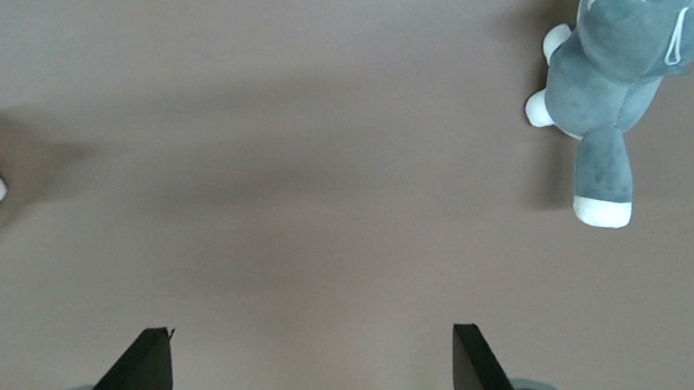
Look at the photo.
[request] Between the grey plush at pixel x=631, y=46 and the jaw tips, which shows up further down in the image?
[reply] the jaw tips
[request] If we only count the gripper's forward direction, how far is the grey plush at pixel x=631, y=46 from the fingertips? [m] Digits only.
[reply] 0.243
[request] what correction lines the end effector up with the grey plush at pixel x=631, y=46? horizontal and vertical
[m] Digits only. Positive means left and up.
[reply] -0.252, 0.126
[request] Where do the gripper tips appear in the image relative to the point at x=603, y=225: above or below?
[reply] below
